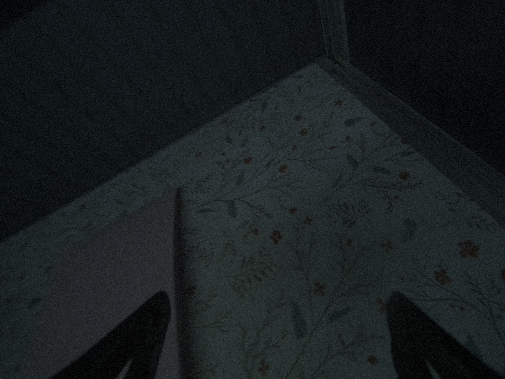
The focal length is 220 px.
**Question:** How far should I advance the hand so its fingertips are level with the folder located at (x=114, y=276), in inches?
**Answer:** Approximately 7.1 inches.

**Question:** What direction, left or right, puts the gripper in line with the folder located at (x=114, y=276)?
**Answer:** Left, judging by the image.

